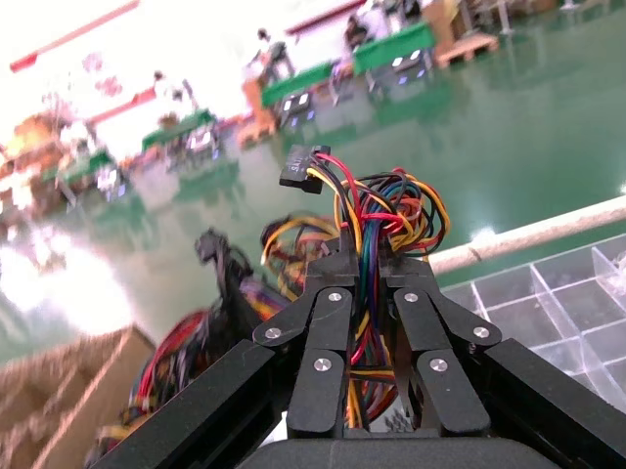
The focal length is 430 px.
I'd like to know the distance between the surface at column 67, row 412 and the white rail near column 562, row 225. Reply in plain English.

About 589 mm apart.

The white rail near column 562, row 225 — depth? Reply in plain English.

That's 486 mm.

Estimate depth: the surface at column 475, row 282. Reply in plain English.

499 mm, roughly.

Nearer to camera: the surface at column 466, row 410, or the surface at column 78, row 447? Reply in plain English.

The surface at column 466, row 410 is in front.

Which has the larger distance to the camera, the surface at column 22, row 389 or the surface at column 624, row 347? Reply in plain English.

That's the surface at column 22, row 389.

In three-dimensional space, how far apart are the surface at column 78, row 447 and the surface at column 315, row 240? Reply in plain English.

Somewhere around 283 mm.

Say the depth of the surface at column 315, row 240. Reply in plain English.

Looks like 466 mm.

